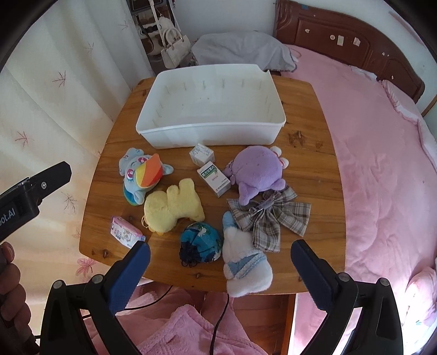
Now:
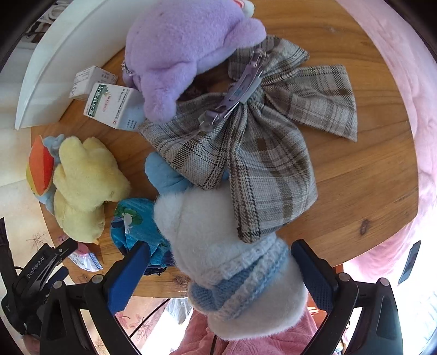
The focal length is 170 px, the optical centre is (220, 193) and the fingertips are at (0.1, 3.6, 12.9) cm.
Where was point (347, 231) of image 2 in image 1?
[291, 275]
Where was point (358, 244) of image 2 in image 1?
[296, 285]
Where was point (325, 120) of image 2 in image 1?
[290, 224]
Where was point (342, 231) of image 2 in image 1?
[287, 275]
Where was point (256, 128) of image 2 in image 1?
[265, 219]
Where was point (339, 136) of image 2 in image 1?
[294, 233]
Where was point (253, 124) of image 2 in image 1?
[264, 217]
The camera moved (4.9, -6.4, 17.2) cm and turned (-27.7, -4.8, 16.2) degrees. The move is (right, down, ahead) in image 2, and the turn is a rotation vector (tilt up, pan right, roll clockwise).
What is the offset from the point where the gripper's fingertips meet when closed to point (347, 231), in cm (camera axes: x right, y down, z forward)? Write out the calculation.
In image 1: (291, 275)
Lens distortion: too large to triangulate
Depth by eye ≈ 13.0 cm
Right of the camera ≈ 12.5 cm
Down from the camera ≈ 3.8 cm
From the fingertips = (right, down, depth) - fingertips = (12.5, 3.8, 13.0) - (0.1, 3.6, 12.9) = (12.4, 0.2, 0.1) cm
If I closed now, would that point be between the fingertips? no
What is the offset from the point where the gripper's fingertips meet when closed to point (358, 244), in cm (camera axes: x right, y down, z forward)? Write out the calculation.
In image 1: (296, 285)
Lens distortion: too large to triangulate
Depth by eye ≈ 12.7 cm
Right of the camera ≈ 14.4 cm
Down from the camera ≈ 5.4 cm
From the fingertips = (right, down, depth) - fingertips = (14.4, 5.4, 12.7) - (0.1, 3.6, 12.9) = (14.3, 1.8, -0.2) cm
If I closed now, would that point be between the fingertips? no
